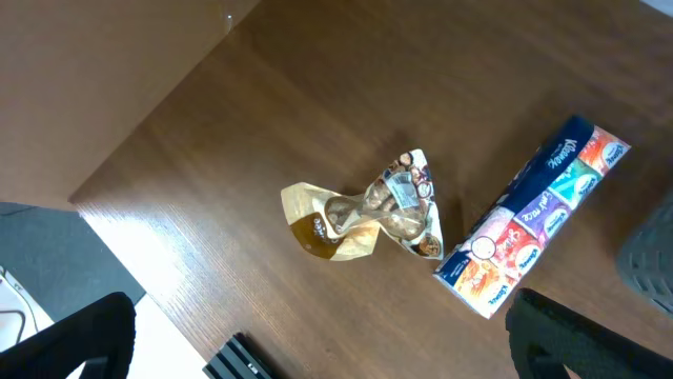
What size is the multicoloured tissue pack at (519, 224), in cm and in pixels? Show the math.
Real span ≈ 26.5 cm
Opposite edges: (460, 297), (600, 128)
Span in the image = √((600 - 460)² + (297 - 128)²) = 219 px
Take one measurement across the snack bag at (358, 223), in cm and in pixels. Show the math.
Real span ≈ 18.1 cm
Opposite edges: (299, 241), (434, 202)
Span in the image = √((434 - 299)² + (241 - 202)²) = 141 px
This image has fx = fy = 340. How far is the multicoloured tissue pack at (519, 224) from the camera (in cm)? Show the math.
Distance = focal length × real span / span in the image = 340 × 26.5 / 219 = 41.1 cm
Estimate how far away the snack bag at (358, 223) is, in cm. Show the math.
Distance = focal length × real span / span in the image = 340 × 18.1 / 141 = 43.6 cm
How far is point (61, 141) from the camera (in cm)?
47.9
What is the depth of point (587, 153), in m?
0.404
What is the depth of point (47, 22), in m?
0.373
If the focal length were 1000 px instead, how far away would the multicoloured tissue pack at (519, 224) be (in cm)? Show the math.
Distance = focal length × real span / span in the image = 1000 × 26.5 / 219 = 121.0 cm
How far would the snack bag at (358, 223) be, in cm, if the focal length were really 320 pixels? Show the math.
Distance = focal length × real span / span in the image = 320 × 18.1 / 141 = 41.1 cm
